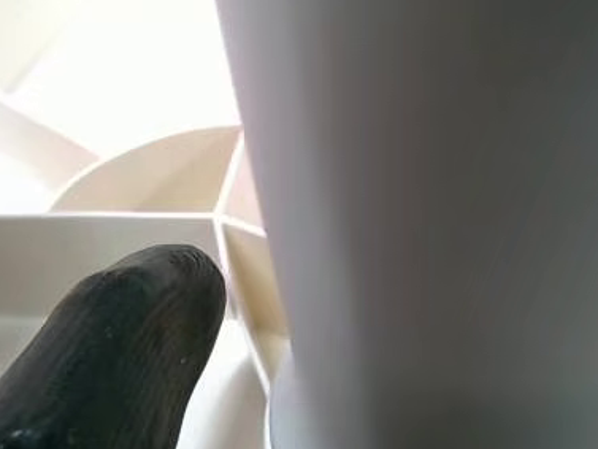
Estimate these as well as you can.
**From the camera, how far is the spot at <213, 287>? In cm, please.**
It's about 9.0 centimeters away.

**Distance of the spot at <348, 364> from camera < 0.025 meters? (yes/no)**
No

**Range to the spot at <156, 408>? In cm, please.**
Somewhere near 7.0 centimeters.

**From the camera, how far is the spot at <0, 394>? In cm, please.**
6.6 centimeters, roughly.

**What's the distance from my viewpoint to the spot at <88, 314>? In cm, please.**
Looks like 7.1 centimeters.

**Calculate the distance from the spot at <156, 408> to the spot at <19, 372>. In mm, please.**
Around 14 millimeters, point to point.

